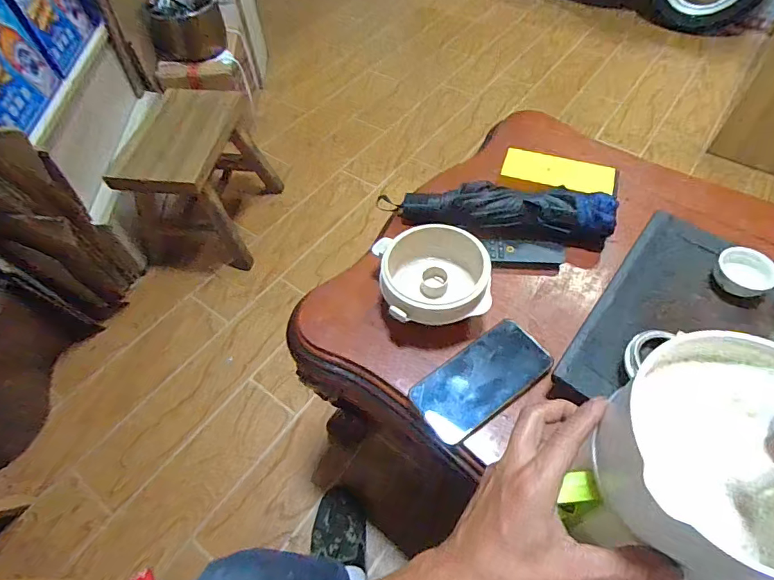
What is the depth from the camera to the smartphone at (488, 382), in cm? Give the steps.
Edge pixels: (427, 424), (537, 340)
True size parallel to the image plane ~ 15.2 cm
Apparent size = sqrt((537 - 427)**2 + (424 - 340)**2) = 138 px
Focal length ~ 440 px
Depth = focal length * true size / apparent size = 440 * 15.2 / 138 = 48.5 cm
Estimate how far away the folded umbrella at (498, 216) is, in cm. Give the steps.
Edge pixels: (378, 196), (616, 224)
True size parallel to the image plane ~ 31.6 cm
Apparent size = sqrt((616 - 378)**2 + (224 - 196)**2) = 240 px
Depth = focal length * true size / apparent size = 440 * 31.6 / 240 = 57.9 cm
